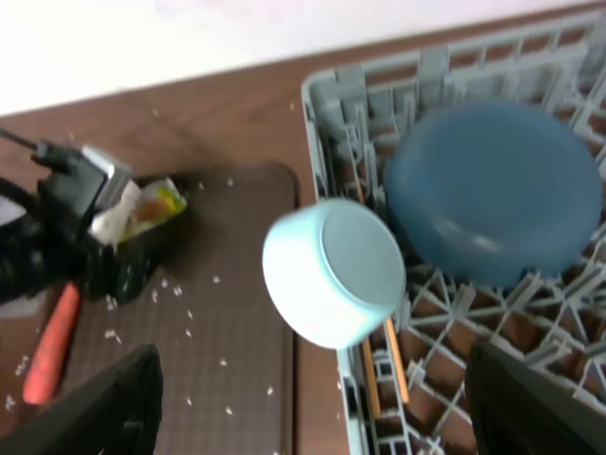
Checking: how far is the spot at pixel (182, 148) from my camera right now? [cm] Return JSON.
=> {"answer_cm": 58.1}
How much more remote from the camera is the spot at pixel (443, 320) than the spot at pixel (143, 359)? [cm] Return JSON.
=> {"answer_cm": 30.3}
Seen from the camera, which is farther off, the spot at pixel (540, 254) or the spot at pixel (38, 321)? Return JSON.
=> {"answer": "spot at pixel (38, 321)"}
Please report the distance between the lens and the spot at pixel (350, 305). [cm] Return JSON.
=> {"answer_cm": 27.8}
Is the gap between the camera and the spot at pixel (394, 394) smaller than 23 cm? Return JSON.
=> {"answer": false}
